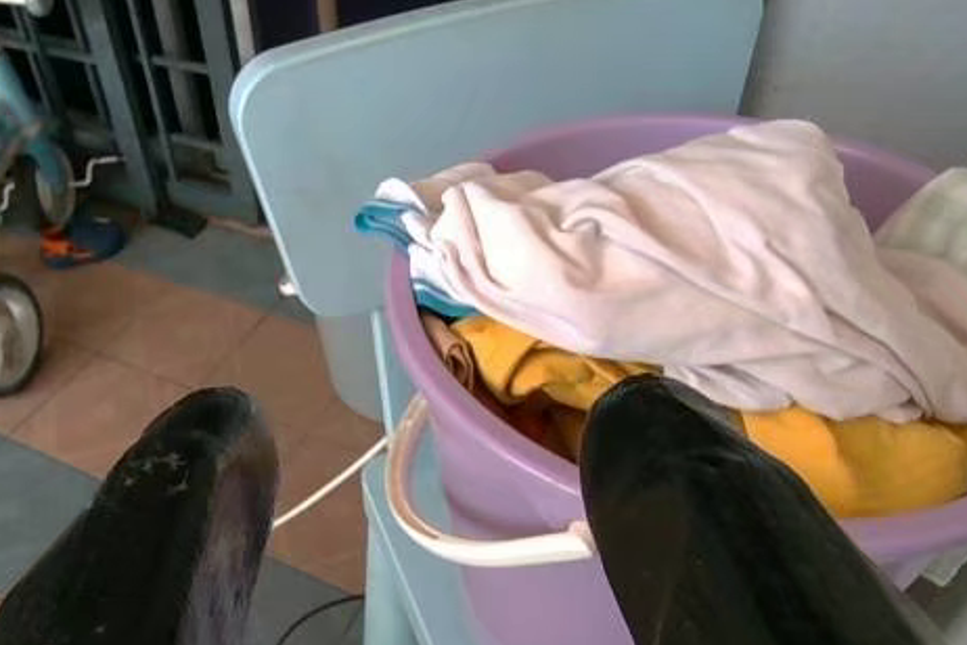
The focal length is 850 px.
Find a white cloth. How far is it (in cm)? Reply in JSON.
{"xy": [716, 258], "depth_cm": 34.4}
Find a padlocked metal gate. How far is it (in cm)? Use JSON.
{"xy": [130, 59], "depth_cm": 130.4}
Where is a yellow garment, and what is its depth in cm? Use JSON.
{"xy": [869, 465], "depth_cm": 34.1}
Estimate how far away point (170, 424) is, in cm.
8.5
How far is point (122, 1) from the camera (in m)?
1.251
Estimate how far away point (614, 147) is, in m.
0.535
